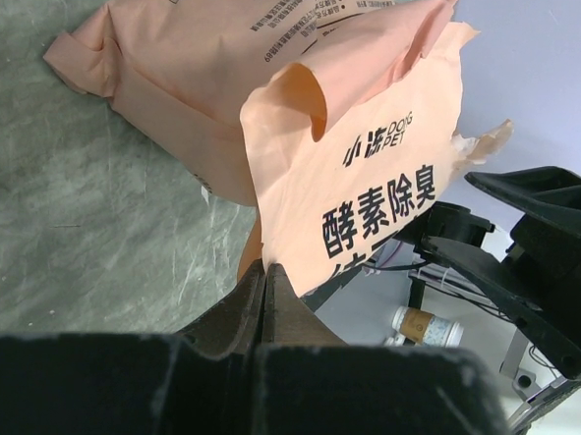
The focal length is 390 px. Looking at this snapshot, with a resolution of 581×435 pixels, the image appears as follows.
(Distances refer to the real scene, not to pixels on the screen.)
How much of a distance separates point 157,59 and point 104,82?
0.043 metres

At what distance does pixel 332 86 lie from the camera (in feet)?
0.389

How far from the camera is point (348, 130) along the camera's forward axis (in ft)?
0.512

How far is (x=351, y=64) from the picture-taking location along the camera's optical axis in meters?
0.122

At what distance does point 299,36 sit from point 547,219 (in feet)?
0.601

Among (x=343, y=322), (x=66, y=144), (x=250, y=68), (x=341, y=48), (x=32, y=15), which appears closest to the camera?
(x=341, y=48)

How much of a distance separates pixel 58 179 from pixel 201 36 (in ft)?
0.357

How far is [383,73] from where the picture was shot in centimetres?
13.8

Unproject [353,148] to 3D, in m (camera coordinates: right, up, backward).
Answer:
(0.027, 0.029, -0.165)

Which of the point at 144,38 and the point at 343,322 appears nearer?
the point at 144,38

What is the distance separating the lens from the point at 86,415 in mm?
29

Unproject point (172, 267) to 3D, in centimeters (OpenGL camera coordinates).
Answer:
(-8.8, -3.7, -28.3)

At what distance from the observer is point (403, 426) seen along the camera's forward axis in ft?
0.096

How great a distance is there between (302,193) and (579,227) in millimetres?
180

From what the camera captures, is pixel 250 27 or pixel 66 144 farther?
pixel 66 144

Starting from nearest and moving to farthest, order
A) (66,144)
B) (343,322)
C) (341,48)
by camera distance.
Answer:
(341,48) < (66,144) < (343,322)

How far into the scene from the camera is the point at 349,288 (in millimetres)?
600

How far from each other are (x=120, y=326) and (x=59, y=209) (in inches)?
3.83

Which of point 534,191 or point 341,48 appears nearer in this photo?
point 341,48

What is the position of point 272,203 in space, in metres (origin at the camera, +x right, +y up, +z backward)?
(-0.006, 0.005, -0.133)

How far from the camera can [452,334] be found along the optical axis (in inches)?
33.98

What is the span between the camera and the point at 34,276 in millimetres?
202

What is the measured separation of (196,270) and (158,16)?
0.634ft
